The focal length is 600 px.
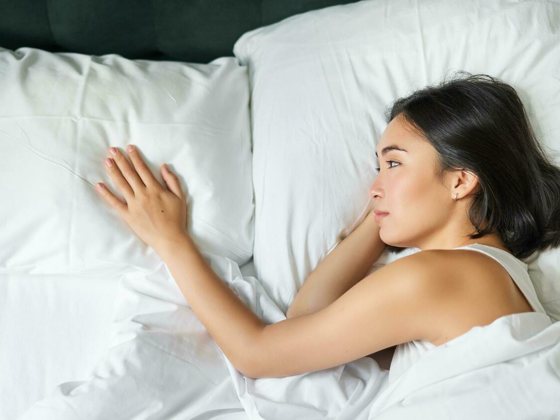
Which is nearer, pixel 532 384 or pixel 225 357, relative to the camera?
pixel 532 384

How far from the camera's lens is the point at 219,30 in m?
1.53

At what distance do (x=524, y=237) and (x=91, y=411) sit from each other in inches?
33.1

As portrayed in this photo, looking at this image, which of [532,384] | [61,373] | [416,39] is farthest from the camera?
[416,39]

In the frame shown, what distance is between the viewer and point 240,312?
114cm

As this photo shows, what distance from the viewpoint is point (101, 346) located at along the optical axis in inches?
45.9

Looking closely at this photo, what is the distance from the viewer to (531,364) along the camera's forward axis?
95 cm

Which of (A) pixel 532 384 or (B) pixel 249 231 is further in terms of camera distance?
(B) pixel 249 231

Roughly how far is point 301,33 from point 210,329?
2.32 ft

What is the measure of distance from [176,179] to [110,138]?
0.16m

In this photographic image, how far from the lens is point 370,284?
3.40ft

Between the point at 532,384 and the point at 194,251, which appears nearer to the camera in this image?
the point at 532,384

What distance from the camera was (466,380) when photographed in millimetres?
954

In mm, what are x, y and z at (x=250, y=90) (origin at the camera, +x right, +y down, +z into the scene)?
(-69, -284, 1430)

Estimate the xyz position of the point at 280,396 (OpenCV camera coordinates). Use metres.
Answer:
(0.00, 0.34, 1.09)

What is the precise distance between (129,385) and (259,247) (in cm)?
39

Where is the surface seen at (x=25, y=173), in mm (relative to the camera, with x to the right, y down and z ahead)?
(-499, -72, 1155)

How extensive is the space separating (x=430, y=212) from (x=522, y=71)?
1.22 feet

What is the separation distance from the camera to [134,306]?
117cm

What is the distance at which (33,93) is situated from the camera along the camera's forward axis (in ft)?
3.91

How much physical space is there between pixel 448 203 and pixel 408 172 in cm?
10

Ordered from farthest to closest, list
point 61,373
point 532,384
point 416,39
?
point 416,39
point 61,373
point 532,384

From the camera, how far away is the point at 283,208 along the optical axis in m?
1.24
